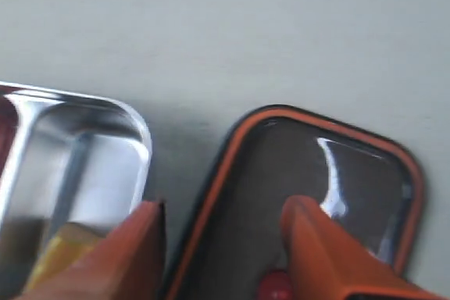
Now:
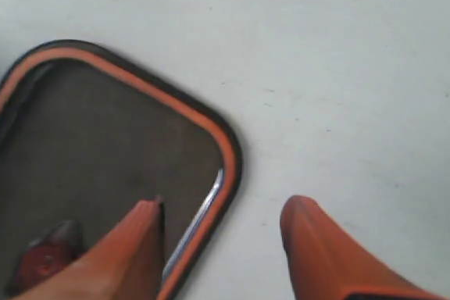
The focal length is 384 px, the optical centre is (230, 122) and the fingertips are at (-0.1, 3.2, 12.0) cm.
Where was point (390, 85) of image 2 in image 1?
out of view
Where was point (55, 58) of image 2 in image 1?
[270, 117]
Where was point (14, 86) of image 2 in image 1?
[239, 142]
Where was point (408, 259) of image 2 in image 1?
out of view
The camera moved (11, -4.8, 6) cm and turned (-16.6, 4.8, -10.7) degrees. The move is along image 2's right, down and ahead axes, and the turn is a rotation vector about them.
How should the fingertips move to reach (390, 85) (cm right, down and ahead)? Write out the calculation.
In image 1: out of view, so can't triangulate
Depth by eye ≈ 25.0 cm
Right of the camera = (x - centre x) * depth / focal length = (390 - 230) * 25.0 / 384 = 10.4 cm
Down from the camera = (y - centre y) * depth / focal length = (85 - 122) * 25.0 / 384 = -2.4 cm
Offset = (right, down, depth) - fingertips = (10.4, -2.4, 25.0) - (-0.1, 3.2, 12.0) = (10.5, -5.6, 13.0) cm
Would closing now pinch that exact spot? no
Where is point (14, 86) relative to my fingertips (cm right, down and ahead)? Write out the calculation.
In image 1: (239, 142)
Lens distortion: small
Without the rotation = (239, 142) rotated by (16.6, -4.8, 10.7) degrees = (213, 28)
Disparity in x = 213 - 14 = 199 px
Pixels from centre = 213 - 230 = -17 px
Depth = (focal length * move right - pixels from centre * move ahead) / disparity = (384 * 11 - (-17) * 6) / 199 = (4224 - (-102)) / 199 = 4326 / 199 = 21.7 cm
Right of the camera ≈ -12.0 cm
Down from the camera ≈ -2.0 cm
Offset = (right, down, depth) - fingertips = (-12.0, -2.0, 21.7) - (-0.1, 3.2, 12.0) = (-11.9, -5.2, 9.7) cm
Would closing now pinch that exact spot? no
